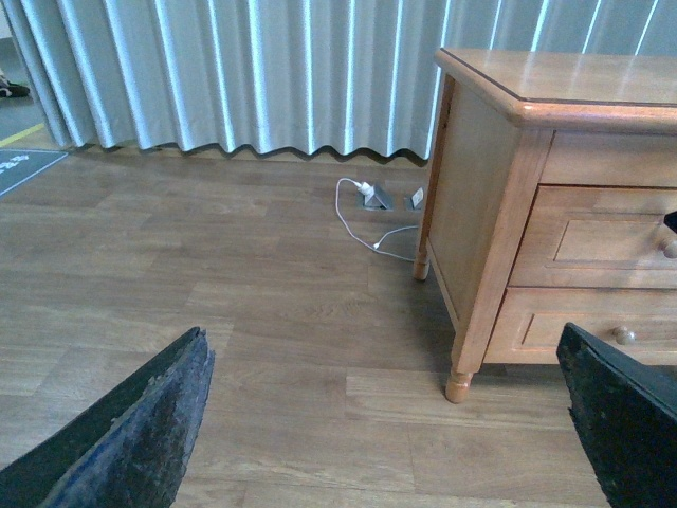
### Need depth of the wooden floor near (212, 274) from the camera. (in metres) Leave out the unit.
1.052

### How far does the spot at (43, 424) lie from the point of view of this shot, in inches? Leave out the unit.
27.2

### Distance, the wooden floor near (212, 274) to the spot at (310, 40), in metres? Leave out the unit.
0.918

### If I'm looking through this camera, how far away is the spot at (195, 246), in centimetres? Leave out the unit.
115.9

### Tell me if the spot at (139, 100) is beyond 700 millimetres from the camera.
Yes

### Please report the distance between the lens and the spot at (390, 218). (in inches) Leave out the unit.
52.2

